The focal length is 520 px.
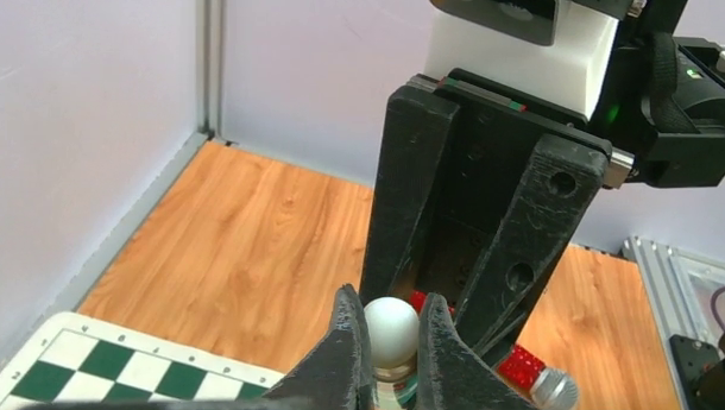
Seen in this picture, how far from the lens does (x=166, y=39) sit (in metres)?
0.67

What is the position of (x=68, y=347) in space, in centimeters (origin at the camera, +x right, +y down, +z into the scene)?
(-28.4, 13.9, 51.0)

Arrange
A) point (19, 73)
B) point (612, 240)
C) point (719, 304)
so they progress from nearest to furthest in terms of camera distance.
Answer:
point (19, 73), point (719, 304), point (612, 240)

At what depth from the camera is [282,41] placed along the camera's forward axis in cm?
76.1

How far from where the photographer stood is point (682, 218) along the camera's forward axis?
2.672ft

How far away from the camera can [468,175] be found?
0.18 m

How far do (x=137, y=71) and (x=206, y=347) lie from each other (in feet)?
1.06

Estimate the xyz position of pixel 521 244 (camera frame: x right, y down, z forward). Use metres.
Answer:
(0.051, 0.013, 0.160)

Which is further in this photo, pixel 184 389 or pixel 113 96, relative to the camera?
pixel 113 96

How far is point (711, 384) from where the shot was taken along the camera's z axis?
57.8 centimetres

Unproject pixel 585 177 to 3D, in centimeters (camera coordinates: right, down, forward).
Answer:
(6.6, -0.8, 14.8)

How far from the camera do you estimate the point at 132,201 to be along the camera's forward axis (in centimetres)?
67.9

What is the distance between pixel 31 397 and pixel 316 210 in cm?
38.9

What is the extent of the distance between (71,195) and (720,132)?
1.854 feet

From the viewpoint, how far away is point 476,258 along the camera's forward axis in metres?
0.20

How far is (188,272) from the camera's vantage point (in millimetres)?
609

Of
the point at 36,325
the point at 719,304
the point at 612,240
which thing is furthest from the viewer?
the point at 612,240

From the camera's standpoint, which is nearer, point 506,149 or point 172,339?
point 506,149

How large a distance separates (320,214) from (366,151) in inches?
6.61

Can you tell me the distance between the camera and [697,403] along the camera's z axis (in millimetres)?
590

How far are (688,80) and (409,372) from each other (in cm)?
21.4

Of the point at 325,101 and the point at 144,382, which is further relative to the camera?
the point at 325,101

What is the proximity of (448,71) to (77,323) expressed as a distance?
0.50 metres
